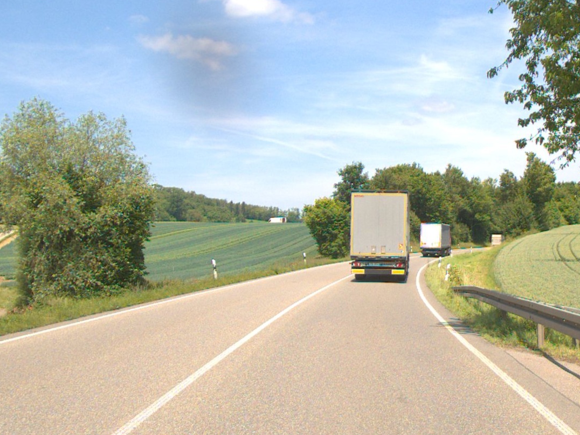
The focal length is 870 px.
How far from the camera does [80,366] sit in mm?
11331

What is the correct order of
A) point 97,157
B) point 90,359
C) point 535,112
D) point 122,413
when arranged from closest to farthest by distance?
point 122,413 → point 90,359 → point 535,112 → point 97,157

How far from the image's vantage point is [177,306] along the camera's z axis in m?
22.8

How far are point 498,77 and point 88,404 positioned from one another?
32.5 ft

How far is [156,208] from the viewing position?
4230 centimetres

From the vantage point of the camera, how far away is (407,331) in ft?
52.4

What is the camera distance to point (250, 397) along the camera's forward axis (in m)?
8.86

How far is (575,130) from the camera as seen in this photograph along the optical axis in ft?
57.9

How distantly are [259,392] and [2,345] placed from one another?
6422 mm

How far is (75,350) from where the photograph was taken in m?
13.2

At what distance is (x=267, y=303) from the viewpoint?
2427 cm

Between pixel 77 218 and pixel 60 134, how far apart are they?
3773mm

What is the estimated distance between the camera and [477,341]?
14515 mm

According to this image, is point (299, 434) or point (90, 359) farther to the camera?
point (90, 359)

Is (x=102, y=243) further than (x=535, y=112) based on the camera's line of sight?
Yes

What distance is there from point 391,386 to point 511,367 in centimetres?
232

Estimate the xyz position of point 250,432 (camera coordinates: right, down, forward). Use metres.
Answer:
(-0.32, 1.70, 7.24)

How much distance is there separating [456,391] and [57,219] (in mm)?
30357

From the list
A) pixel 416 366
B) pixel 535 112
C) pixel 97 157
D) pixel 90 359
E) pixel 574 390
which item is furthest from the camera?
pixel 97 157

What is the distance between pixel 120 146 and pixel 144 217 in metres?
3.15

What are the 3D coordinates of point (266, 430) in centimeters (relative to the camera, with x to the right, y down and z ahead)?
(-20, 171, 733)

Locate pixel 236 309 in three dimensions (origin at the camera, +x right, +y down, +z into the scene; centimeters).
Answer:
(-132, 219, 2196)
